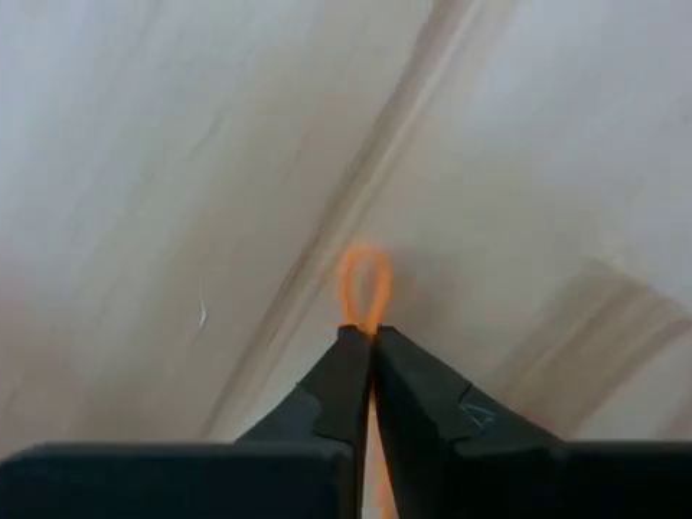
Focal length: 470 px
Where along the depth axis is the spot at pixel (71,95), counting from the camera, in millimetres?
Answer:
108 mm
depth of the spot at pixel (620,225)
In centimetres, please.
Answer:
11.1 cm
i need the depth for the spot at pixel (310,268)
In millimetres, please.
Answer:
114 mm
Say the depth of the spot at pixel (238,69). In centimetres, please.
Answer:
10.6 cm
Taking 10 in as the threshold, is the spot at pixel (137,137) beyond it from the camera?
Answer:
no
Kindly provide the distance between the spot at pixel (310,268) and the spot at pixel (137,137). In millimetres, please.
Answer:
52 mm
